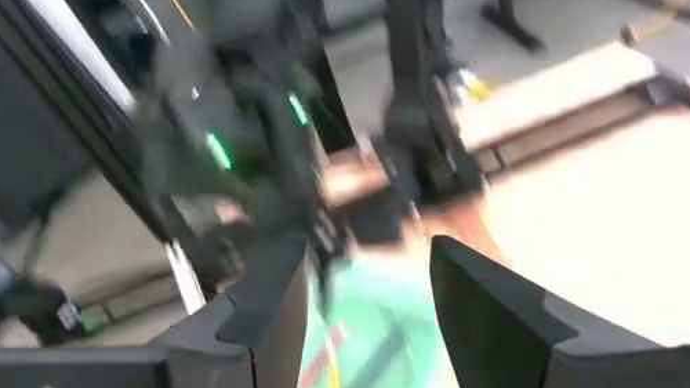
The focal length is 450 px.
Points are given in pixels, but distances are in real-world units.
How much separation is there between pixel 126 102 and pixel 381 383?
423 mm

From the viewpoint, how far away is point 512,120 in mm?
738

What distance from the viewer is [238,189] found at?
0.926ft

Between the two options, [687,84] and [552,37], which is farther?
[552,37]

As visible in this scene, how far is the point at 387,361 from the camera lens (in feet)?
1.694

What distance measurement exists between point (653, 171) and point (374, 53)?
2.579m

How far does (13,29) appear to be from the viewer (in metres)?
0.399

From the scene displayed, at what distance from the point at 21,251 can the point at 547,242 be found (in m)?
3.015

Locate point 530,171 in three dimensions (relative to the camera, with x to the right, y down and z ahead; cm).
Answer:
(26.9, -3.2, 65.4)

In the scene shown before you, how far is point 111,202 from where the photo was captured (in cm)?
270.9

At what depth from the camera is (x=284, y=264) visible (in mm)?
88

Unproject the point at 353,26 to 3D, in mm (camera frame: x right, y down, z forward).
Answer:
(19, -361, 953)

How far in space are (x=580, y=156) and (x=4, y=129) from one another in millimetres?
3081

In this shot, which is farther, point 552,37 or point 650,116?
point 552,37

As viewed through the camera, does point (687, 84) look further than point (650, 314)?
Yes

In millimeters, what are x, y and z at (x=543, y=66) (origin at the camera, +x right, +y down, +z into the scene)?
(1006, -647, 2271)

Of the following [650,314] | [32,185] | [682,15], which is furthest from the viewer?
[32,185]

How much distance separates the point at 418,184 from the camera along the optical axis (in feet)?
2.153

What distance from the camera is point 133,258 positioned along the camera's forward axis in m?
2.235

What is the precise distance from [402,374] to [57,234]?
279.9 centimetres

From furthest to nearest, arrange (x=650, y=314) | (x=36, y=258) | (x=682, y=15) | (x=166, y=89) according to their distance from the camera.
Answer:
(x=36, y=258), (x=682, y=15), (x=650, y=314), (x=166, y=89)

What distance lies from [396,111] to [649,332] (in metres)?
0.363

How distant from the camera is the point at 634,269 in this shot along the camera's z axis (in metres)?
0.506
